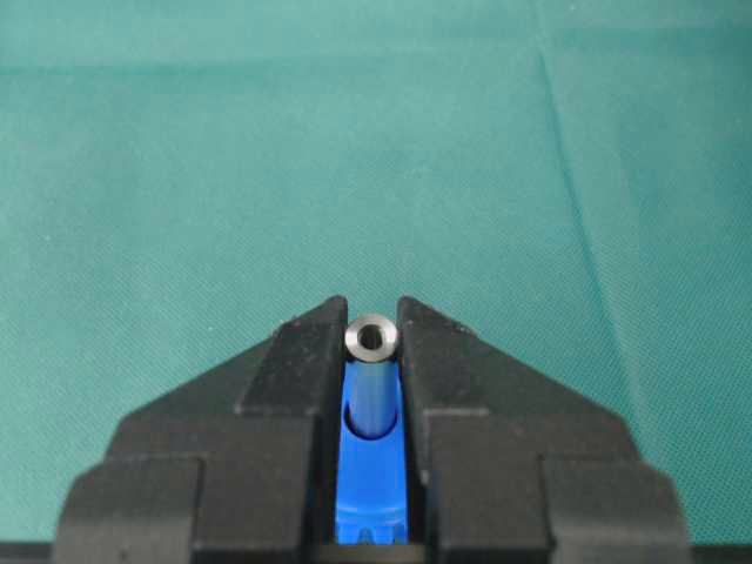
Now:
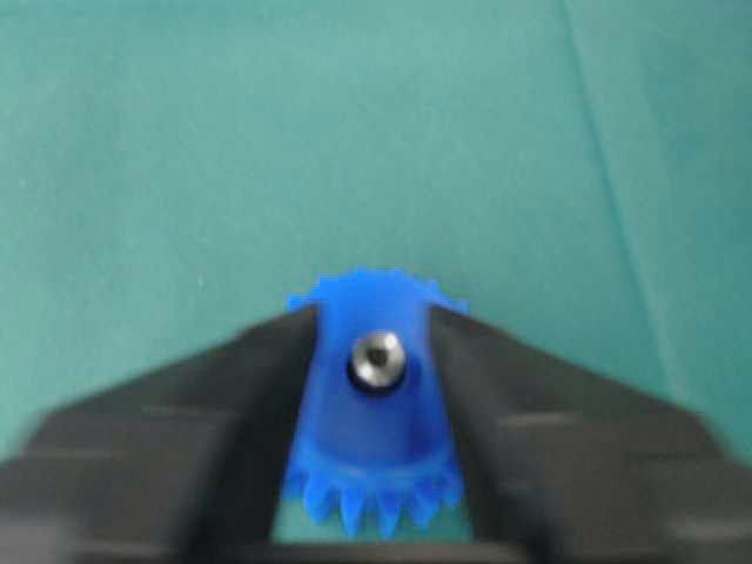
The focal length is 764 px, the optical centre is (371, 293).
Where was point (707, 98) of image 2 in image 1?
[676, 157]
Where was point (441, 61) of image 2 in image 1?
[431, 123]
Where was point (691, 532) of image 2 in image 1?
on the gripper
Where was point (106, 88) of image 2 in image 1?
[124, 148]
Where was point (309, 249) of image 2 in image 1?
[310, 299]
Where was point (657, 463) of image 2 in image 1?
on the gripper
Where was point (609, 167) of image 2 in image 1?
[585, 222]
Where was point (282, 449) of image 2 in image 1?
on the gripper
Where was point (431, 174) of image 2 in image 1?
[422, 228]
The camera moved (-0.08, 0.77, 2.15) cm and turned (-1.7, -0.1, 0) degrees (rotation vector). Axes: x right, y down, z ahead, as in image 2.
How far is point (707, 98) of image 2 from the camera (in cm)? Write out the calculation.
Same point in image 1: (676, 157)
Lens distortion: small
Corrected for the turn = (676, 157) rotated by (1.7, 0.1, 0) degrees = (679, 133)
Disparity in y = 133 - 98 = 35 px
Pixels from centre = 133 - 293 = -160 px
Depth = (focal length * move down - pixels from centre * move ahead) / disparity = (764 * 0.77 - (-160) * 2.15) / 35 = (588.28 - (-344)) / 35 = 932.28 / 35 = 26.6 cm
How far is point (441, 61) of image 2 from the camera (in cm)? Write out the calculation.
Same point in image 1: (431, 123)
Lens distortion: small
Corrected for the turn = (431, 123) rotated by (1.7, 0.1, 0) degrees = (433, 99)
Disparity in y = 99 - 61 = 38 px
Pixels from centre = 99 - 293 = -194 px
Depth = (focal length * move down - pixels from centre * move ahead) / disparity = (764 * 0.77 - (-194) * 2.15) / 38 = (588.28 - (-417.1)) / 38 = 1005.38 / 38 = 26.5 cm
